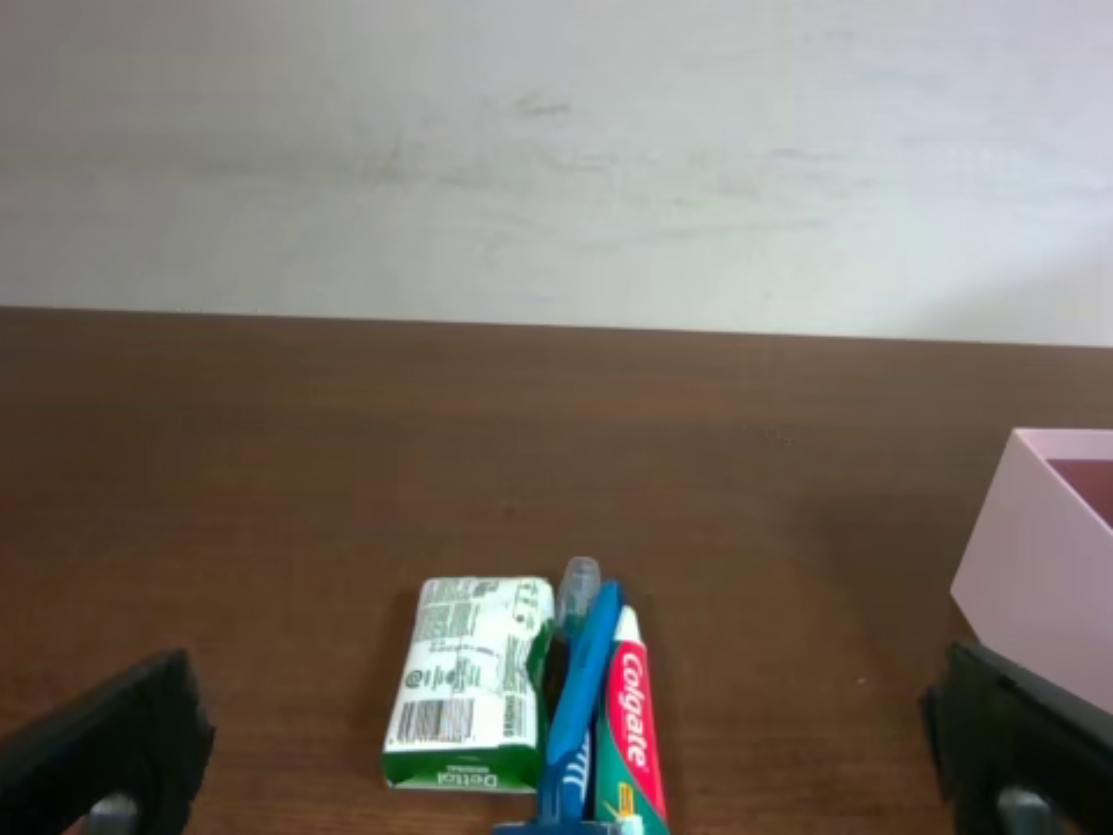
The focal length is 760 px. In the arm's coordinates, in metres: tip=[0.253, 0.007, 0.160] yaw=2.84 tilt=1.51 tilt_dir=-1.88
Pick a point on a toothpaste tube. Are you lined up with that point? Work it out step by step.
Toothpaste tube: at (627, 775)
Going straight down, the gripper lands: below the image
Offset right in the image ~ 0.023 m
Offset up in the image ~ 0.093 m
Image right, in the arm's axes = (cos(yaw), sin(yaw)) = (cos(2.84), sin(2.84)) = (-0.955, 0.297)
Image up, in the arm's axes = (-sin(yaw), cos(yaw)) = (-0.297, -0.955)
Move = offset right * image right + offset up * image up = 0.023 * (-0.955, 0.297) + 0.093 * (-0.297, -0.955) = (-0.050, -0.082) m
Target = tip + move = (0.253, 0.007) + (-0.050, -0.082) = (0.203, -0.075) m
Distance to move = sqrt((-0.050)**2 + (-0.082)**2) = 0.096 m
Lined up (within 0.02 m)? 0.096 >= 0.02, so no
